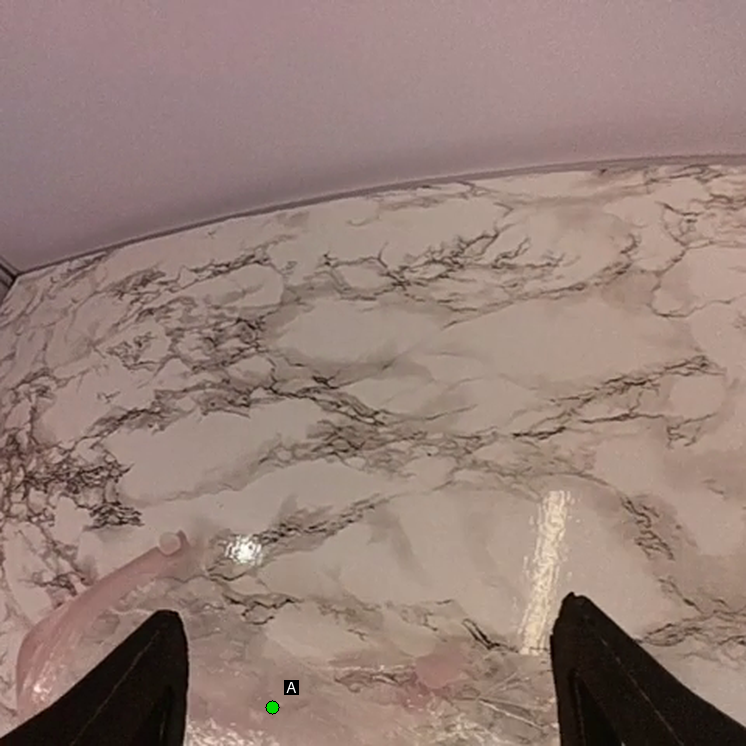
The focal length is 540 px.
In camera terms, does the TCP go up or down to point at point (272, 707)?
Down
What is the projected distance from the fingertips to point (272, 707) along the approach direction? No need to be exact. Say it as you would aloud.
Nine centimetres
